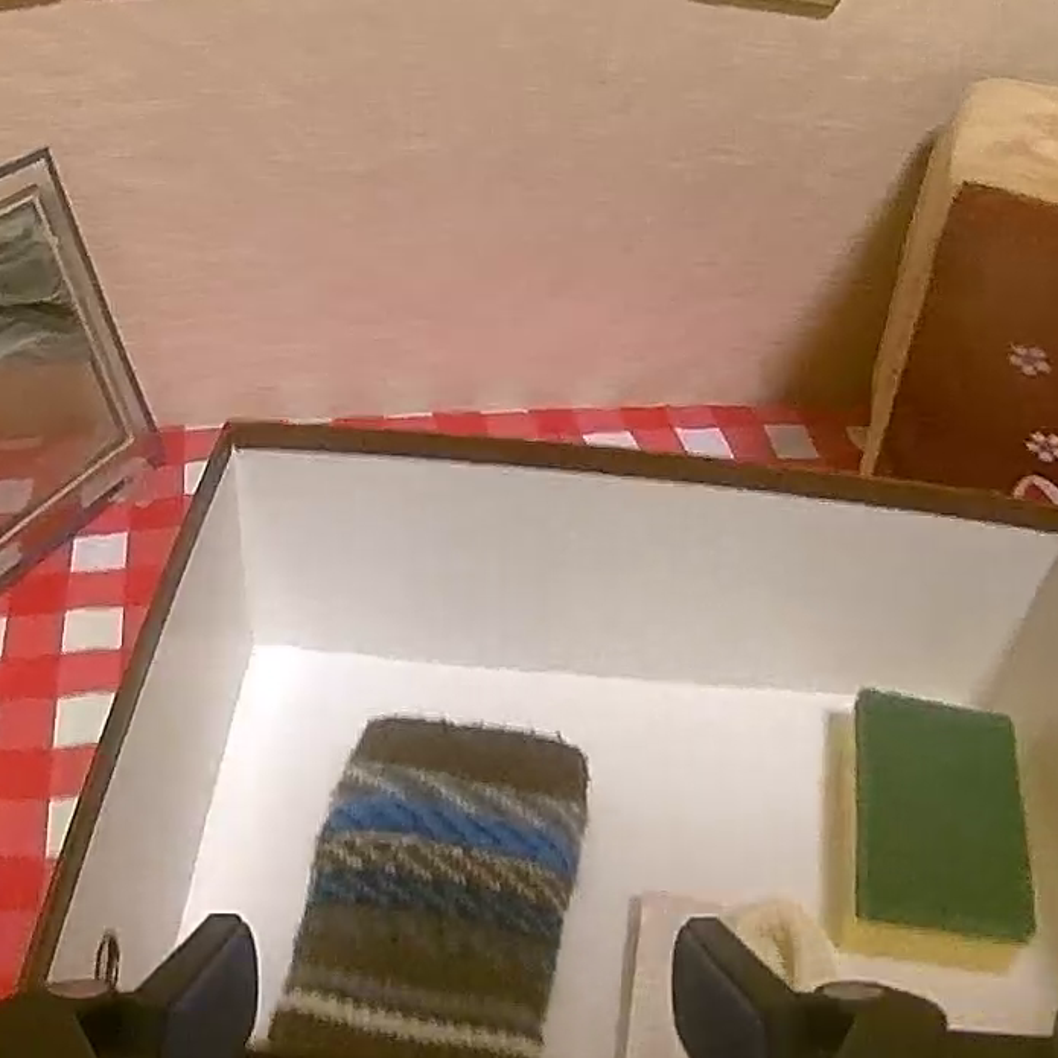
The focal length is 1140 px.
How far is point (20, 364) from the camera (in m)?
0.49
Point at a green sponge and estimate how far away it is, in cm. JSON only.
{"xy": [935, 866], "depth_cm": 38.6}
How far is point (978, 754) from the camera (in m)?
0.42
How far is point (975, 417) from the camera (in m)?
0.44
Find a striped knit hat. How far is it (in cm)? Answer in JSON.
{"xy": [452, 839], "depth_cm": 39.5}
